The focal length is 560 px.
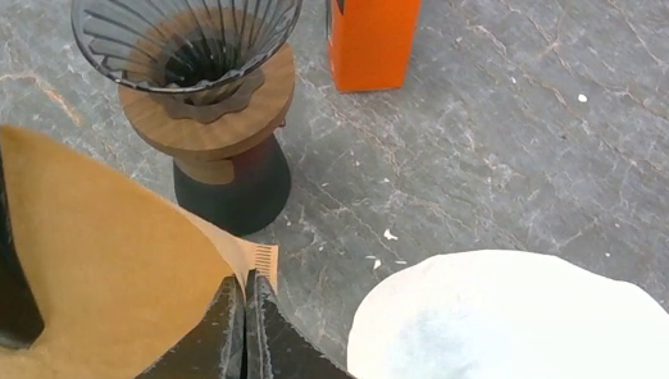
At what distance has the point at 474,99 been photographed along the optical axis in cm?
48.5

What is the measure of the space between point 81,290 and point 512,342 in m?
0.132

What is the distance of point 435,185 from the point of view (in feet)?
1.466

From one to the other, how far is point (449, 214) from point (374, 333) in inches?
10.92

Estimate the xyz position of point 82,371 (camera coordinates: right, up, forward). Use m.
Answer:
(-0.077, -0.056, 0.157)

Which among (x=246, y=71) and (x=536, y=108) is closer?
(x=246, y=71)

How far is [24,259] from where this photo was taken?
156 mm

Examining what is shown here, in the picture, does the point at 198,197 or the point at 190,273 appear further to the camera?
the point at 198,197

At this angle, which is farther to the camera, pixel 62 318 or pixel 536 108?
pixel 536 108

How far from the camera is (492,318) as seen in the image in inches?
6.95

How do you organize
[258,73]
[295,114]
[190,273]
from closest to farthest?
1. [190,273]
2. [258,73]
3. [295,114]

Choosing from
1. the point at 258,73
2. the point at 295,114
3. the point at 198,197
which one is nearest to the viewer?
the point at 258,73

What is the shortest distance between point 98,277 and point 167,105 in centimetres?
15.8

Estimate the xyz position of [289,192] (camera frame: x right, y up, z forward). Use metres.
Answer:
(-0.036, -0.003, 0.427)

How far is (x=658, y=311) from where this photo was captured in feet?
0.606

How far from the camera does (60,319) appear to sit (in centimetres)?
15.7

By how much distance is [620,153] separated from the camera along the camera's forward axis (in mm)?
468

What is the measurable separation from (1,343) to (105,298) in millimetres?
32

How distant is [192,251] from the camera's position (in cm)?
14.9

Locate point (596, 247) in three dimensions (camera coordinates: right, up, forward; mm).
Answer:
(187, -43, 430)

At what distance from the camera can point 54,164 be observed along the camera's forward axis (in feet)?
0.507

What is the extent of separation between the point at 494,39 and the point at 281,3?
0.296m

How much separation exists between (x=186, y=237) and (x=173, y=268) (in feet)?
0.033
